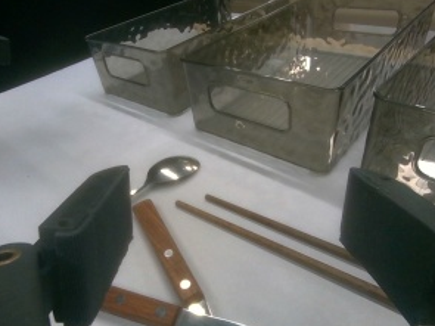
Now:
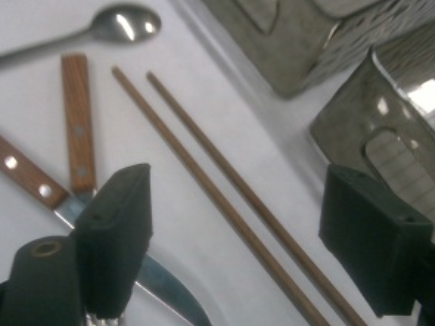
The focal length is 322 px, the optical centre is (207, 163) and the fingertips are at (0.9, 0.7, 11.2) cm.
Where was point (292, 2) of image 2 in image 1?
[298, 96]
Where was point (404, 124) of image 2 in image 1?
out of view
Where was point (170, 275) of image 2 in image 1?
out of view
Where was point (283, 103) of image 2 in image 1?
[326, 177]
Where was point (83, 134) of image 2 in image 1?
[174, 254]
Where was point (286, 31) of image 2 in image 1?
[303, 119]
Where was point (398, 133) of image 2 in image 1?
out of view
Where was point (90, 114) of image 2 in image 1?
[173, 238]
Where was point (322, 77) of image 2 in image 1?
[345, 146]
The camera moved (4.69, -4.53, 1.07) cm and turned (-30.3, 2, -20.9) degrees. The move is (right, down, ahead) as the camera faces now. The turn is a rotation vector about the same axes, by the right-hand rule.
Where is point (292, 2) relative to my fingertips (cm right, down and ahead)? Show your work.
Match in image 1: (298, 96)
Lens distortion: small
With the camera's turn undone = (298, 96) rotated by (30.3, -2, 20.9) degrees = (367, -68)
Disparity in x = 367 - 292 = 75 px
Pixels from centre = 367 - 207 = 160 px
Depth = (focal length * move right - pixels from centre * move ahead) / disparity = (322 * 4.69 - 160 * 1.07) / 75 = (1510.18 - 171.2) / 75 = 1338.98 / 75 = 17.9 cm
Right of the camera: about 4.8 cm
Down from the camera: about -9.1 cm
Offset = (right, down, depth) - fingertips = (4.8, -9.1, 17.9) - (0.9, 0.7, 11.2) = (3.9, -9.8, 6.7) cm
Between the fingers? no
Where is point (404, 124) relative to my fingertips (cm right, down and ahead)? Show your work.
Match in image 1: out of view, so can't triangulate
Depth by eye: about 15.0 cm
Right of the camera = (x - centre x) * depth / focal length = (404 - 207) * 15.0 / 322 = 9.2 cm
Down from the camera = (y - centre y) * depth / focal length = (124 - 163) * 15.0 / 322 = -1.8 cm
Offset = (right, down, depth) - fingertips = (9.2, -1.8, 15.0) - (0.9, 0.7, 11.2) = (8.3, -2.5, 3.8) cm
Between the fingers? no
